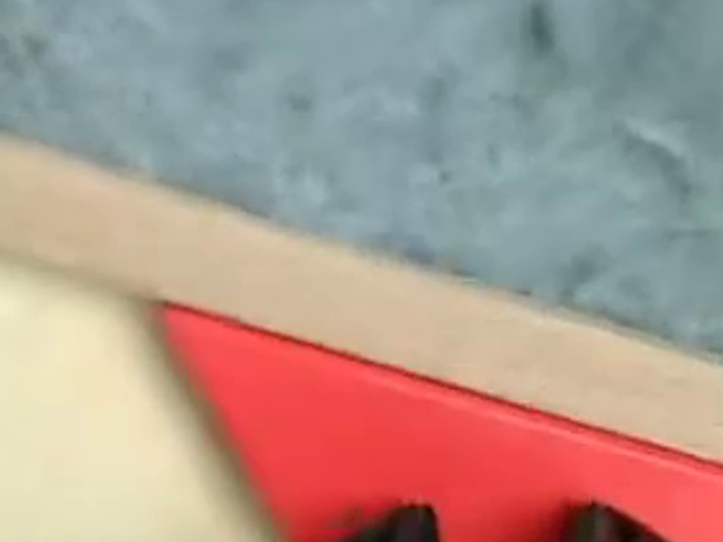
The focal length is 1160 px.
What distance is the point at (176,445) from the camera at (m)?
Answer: 0.13 m
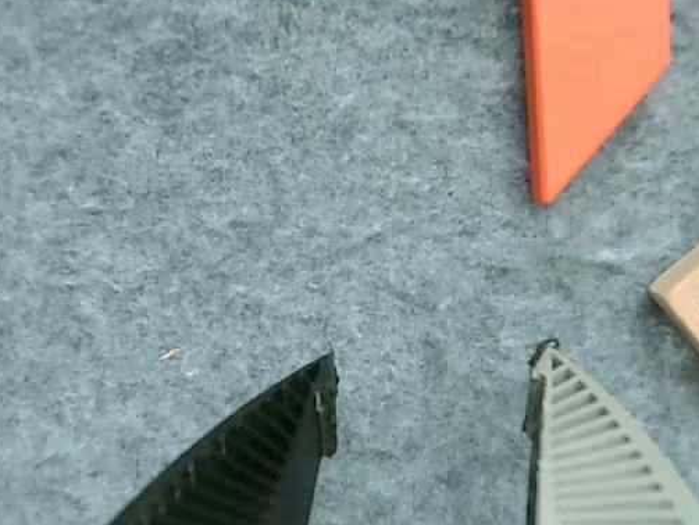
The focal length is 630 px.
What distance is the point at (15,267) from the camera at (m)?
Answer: 0.14 m
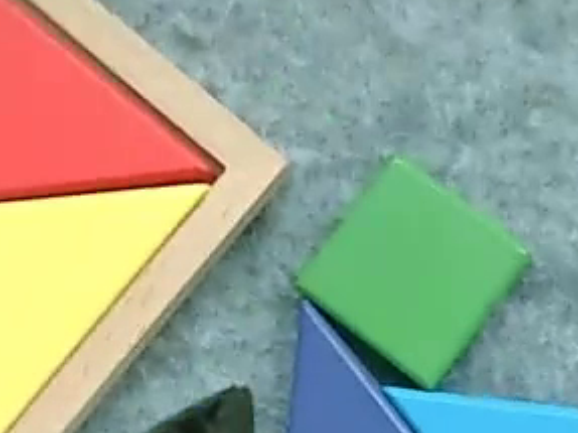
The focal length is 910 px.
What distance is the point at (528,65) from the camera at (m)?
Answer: 0.19 m
